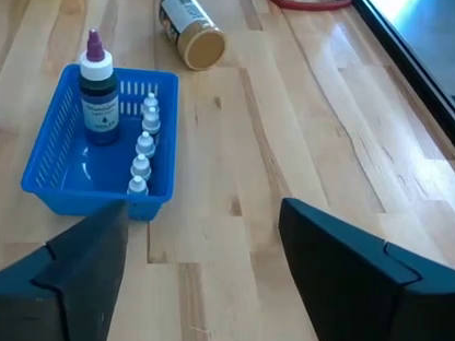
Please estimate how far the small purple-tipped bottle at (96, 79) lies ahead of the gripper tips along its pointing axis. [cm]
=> About 21.0 centimetres.
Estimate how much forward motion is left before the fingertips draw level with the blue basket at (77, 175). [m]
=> About 0.216 metres.
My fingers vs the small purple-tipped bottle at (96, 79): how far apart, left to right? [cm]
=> 8.0 centimetres left.
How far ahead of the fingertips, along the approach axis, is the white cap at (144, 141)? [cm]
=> About 20.7 centimetres.
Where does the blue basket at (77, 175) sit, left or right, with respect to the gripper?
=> Left.
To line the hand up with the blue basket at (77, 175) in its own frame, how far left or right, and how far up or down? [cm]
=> 10.7 centimetres left, 7.8 centimetres down.
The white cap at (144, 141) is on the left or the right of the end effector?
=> Left.
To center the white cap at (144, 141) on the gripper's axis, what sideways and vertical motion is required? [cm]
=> 4.1 centimetres left, 4.1 centimetres down.
